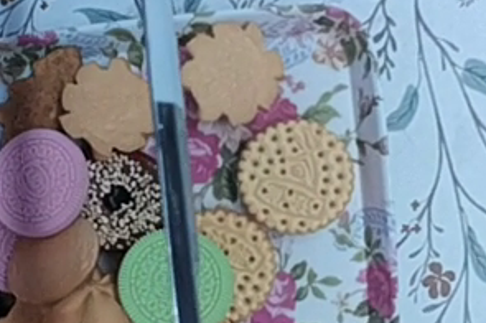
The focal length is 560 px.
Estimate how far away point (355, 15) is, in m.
0.239
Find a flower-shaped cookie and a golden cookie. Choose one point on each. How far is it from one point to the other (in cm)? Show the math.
Flower-shaped cookie: at (231, 73), depth ~ 22.7 cm
Golden cookie: at (294, 170), depth ~ 22.4 cm
Gap across the image ~ 4.7 cm
Depth gap = 22.7 - 22.4 = 0.3 cm
Straight-line distance = sqrt(gap across the image**2 + depth gap**2) = sqrt(4.7**2 + 0.3**2) = 4.7 cm
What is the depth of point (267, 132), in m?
0.226
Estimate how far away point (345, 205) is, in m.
0.224
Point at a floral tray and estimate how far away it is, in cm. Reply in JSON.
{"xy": [327, 315], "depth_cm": 23.0}
